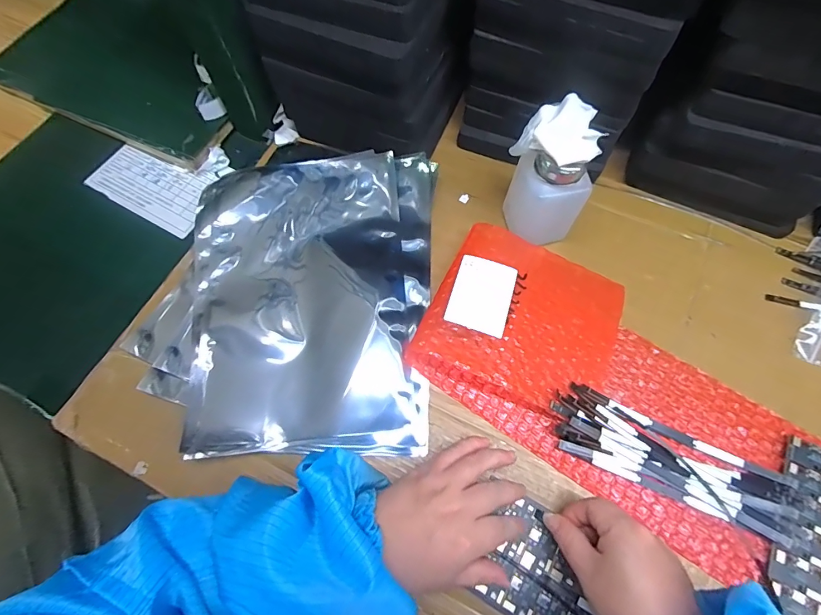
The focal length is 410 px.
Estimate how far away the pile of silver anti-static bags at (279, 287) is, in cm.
38.1
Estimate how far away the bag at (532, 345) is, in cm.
35.5
